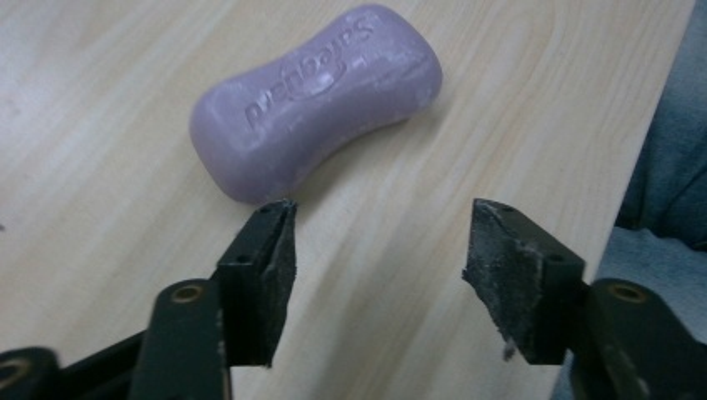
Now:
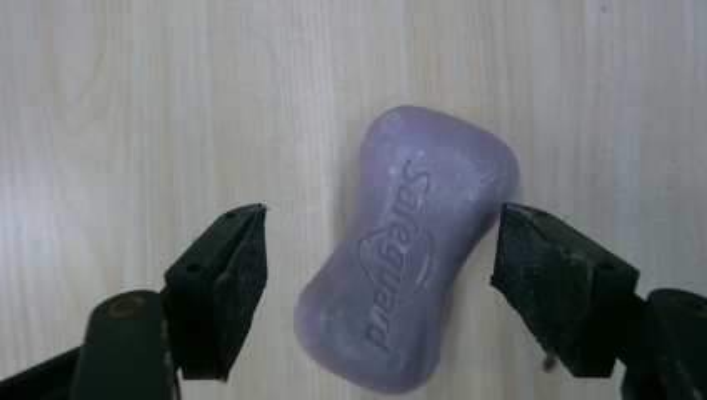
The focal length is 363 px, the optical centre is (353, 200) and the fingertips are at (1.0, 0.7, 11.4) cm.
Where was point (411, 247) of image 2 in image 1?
[326, 68]
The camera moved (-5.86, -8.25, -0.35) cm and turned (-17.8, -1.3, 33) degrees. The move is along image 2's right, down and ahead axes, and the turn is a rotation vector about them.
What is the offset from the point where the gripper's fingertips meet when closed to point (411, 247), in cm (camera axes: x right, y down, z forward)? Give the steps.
Match in image 1: (326, 68)
Lens distortion: small
Corrected for the turn = (326, 68) rotated by (17.8, 1.3, -33) degrees = (216, -30)
Disparity in y = -30 - 247 = -277 px
Pixels from centre = -30 - 200 = -230 px
Depth = (focal length * move down - pixels from centre * move ahead) / disparity = (363 * (-8.25) - (-230) * (-0.35)) / (-277) = (-2994.75 - 80.5) / (-277) = -3075.25 / (-277) = 11.1 cm
Right of the camera = (x - centre x) * depth / focal length = (411 - 353) * 11.1 / 363 = 1.8 cm
Down from the camera = (y - centre y) * depth / focal length = (247 - 200) * 11.1 / 363 = 1.4 cm
Offset = (right, down, depth) - fingertips = (1.8, 1.4, 11.1) - (1.0, 0.7, 11.4) = (0.8, 0.7, -0.3) cm
Between the fingers? yes
